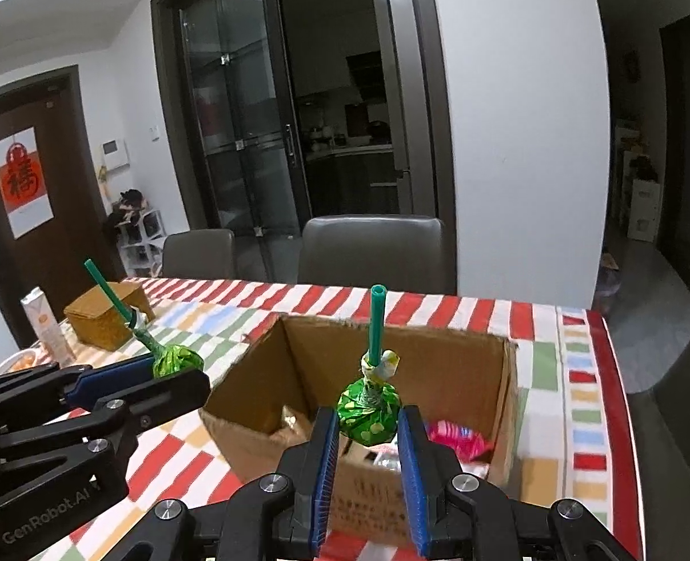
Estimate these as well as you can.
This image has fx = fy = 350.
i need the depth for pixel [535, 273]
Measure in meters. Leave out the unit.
1.26

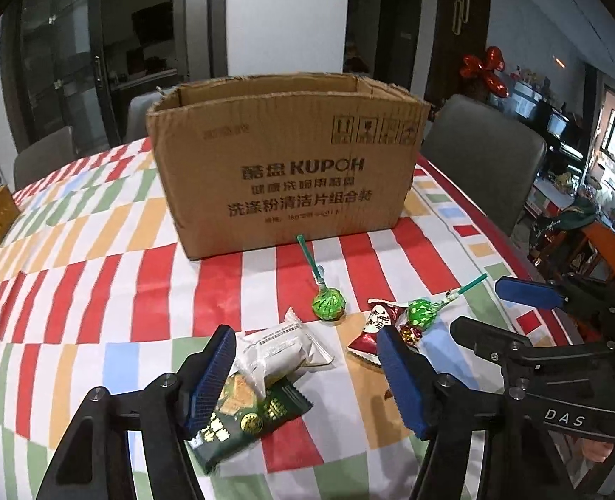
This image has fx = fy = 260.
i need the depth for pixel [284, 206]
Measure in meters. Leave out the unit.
0.23

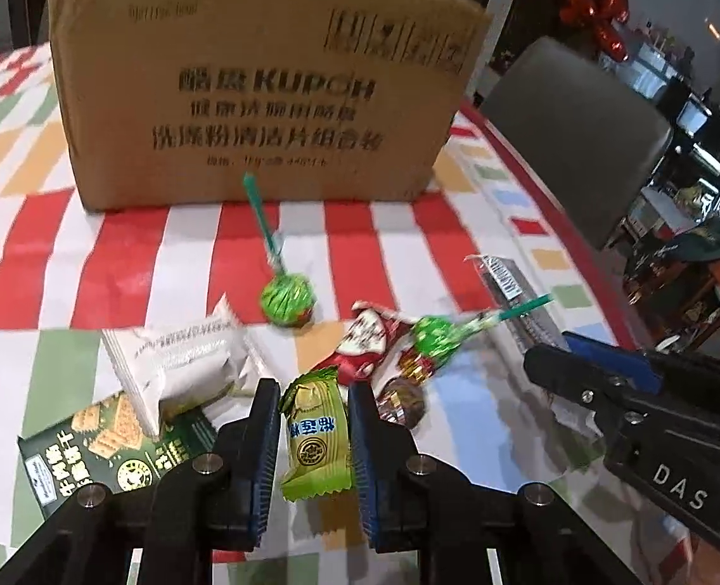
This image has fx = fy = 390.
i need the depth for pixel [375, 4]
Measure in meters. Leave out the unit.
0.15

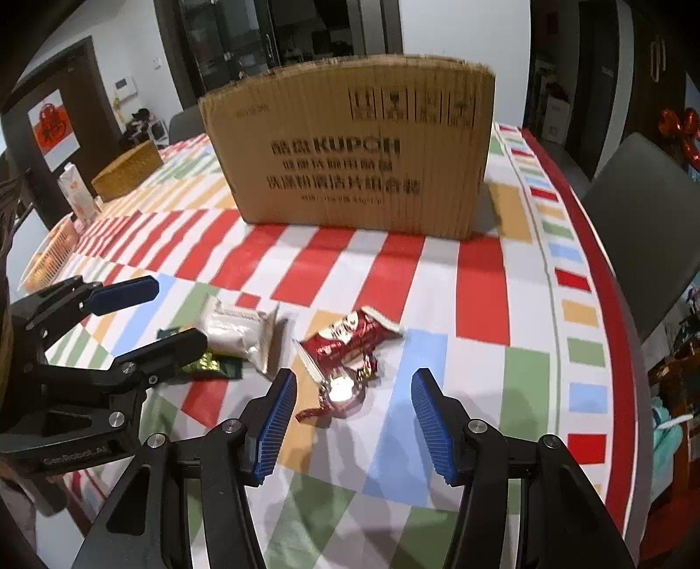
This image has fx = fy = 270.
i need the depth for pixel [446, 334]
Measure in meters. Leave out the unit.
0.17

